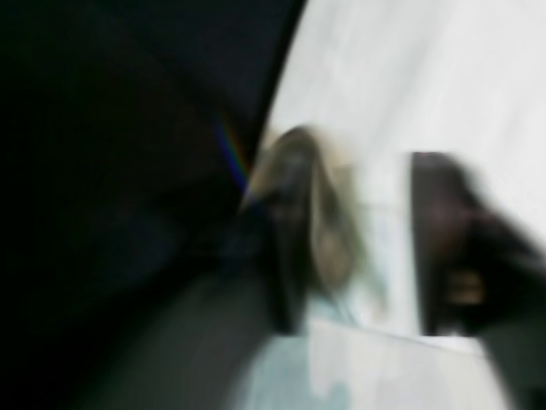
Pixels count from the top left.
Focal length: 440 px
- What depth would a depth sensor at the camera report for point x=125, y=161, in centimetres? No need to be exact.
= 16
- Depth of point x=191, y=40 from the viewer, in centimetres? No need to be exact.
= 16
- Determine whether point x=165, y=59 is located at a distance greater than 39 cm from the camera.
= No
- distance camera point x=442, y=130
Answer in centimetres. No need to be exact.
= 18
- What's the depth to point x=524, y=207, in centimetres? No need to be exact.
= 18
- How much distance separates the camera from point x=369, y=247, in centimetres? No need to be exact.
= 17
